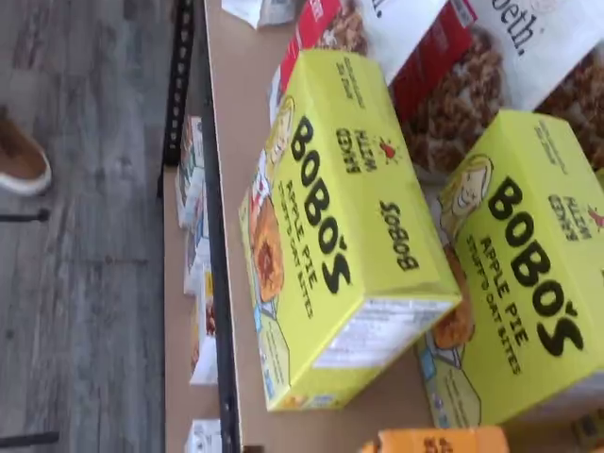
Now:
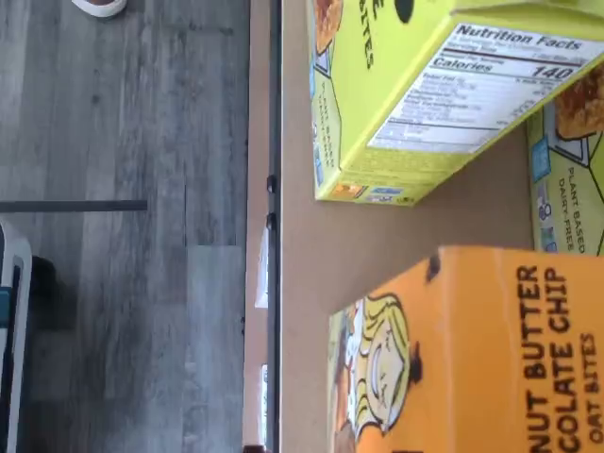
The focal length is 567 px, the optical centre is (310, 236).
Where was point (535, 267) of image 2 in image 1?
[434, 438]
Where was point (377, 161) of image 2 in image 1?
[318, 378]
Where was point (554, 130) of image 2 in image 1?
[433, 343]
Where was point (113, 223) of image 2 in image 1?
out of view
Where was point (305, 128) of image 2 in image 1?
[254, 355]
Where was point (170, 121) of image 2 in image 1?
[85, 348]
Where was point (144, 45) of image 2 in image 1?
[61, 280]
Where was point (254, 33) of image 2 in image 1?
[168, 263]
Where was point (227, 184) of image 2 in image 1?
[144, 406]
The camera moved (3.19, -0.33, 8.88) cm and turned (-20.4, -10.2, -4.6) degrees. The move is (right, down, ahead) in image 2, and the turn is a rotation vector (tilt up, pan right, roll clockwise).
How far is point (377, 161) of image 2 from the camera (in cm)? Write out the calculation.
Match in image 1: (318, 378)
Lens distortion: small
With the camera's turn undone = (318, 378) rotated by (20.4, 10.2, 4.6) degrees = (417, 178)
Disparity in x = 417 - 377 = 40 px
Pixels from centre = 417 - 310 = 107 px
Depth = (focal length * move right - pixels from centre * move ahead) / disparity = (567 * 3.19 - 107 * 8.88) / 40 = (1808.73 - 950.16) / 40 = 858.57 / 40 = 21.5 cm
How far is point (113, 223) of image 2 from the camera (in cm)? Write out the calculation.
Match in image 1: out of view, so can't triangulate
Depth by eye ~ 97.3 cm
